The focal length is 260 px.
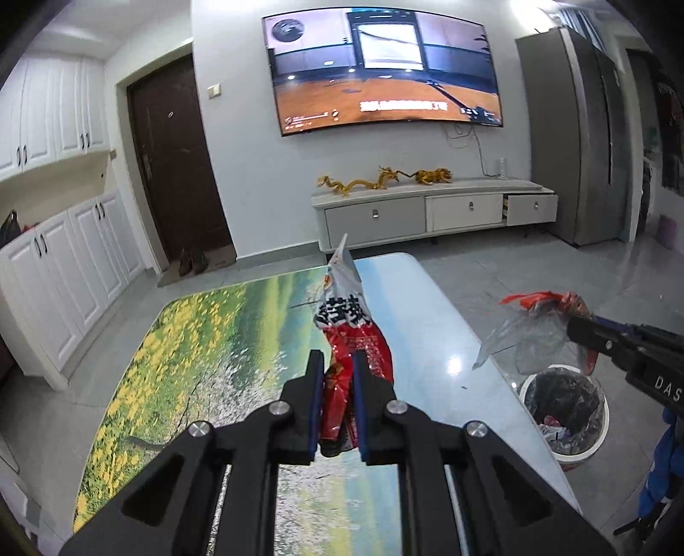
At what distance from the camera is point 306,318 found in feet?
1.349

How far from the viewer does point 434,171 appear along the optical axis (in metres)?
1.496

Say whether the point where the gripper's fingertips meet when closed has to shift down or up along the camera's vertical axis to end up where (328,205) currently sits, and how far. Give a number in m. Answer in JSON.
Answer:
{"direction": "up", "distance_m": 0.471}

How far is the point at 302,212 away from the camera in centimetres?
163.3

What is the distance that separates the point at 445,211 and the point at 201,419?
1.552 meters

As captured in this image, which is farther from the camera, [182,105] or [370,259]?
[182,105]

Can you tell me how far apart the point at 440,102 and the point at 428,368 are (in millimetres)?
1688

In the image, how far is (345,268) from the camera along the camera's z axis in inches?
5.80

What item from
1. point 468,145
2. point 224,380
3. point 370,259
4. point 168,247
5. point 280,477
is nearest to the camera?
point 280,477

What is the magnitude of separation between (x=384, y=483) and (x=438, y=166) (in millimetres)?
1810

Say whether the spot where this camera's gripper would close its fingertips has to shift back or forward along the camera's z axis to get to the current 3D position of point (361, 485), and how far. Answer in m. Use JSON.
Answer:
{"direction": "forward", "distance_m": 0.053}

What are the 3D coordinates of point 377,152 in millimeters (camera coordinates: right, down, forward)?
(244, -847, 1472)

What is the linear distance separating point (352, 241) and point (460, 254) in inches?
26.53

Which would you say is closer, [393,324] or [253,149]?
[393,324]

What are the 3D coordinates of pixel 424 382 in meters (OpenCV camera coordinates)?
(0.097, 0.107, 0.273)

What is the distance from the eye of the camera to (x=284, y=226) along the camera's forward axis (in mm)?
1667

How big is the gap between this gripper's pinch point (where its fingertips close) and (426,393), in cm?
18.0

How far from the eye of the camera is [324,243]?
1450 mm

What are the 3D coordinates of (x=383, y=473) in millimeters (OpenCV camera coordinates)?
(40, 166, 191)

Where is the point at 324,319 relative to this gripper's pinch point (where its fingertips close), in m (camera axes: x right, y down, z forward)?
(-0.007, -0.019, 0.005)

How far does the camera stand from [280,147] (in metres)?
1.398

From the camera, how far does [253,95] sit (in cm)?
120.4

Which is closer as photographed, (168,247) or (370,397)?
(370,397)

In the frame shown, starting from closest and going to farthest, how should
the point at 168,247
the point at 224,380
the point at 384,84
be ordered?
the point at 224,380 → the point at 384,84 → the point at 168,247

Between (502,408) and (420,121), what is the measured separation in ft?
5.631

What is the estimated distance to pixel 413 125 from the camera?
139.9cm

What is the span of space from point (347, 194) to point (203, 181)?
1414mm
